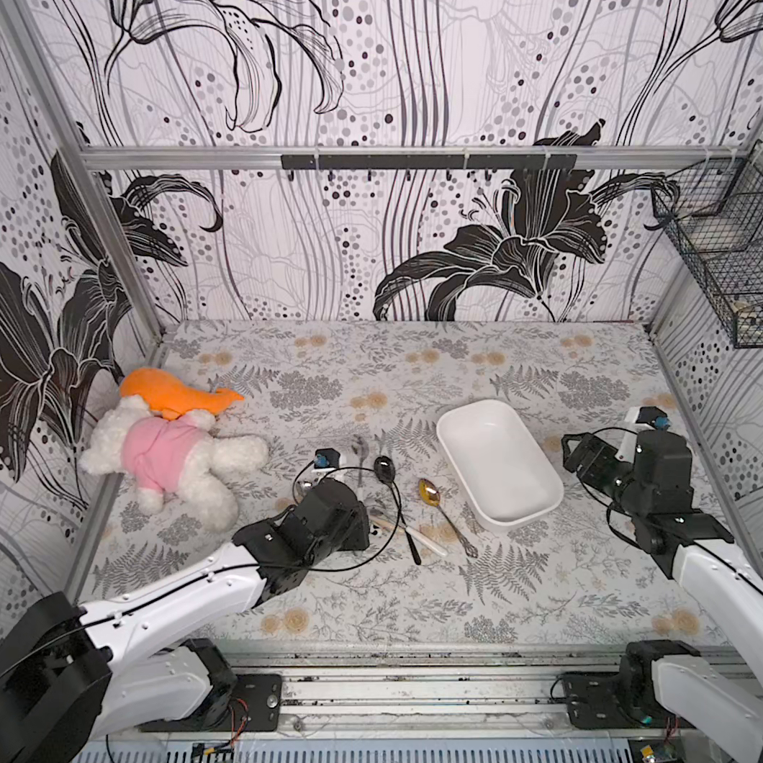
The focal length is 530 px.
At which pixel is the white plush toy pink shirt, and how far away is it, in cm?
(160, 435), 93.6 cm
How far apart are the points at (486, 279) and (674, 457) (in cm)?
64.1
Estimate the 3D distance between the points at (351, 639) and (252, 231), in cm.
78.4
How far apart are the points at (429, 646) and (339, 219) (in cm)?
79.4
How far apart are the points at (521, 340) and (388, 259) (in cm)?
36.0
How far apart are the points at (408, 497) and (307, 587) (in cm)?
23.3
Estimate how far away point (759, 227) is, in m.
0.904
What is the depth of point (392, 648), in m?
0.821
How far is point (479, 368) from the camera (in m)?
1.163
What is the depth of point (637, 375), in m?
1.147
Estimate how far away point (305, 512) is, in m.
0.642
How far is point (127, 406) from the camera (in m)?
0.987
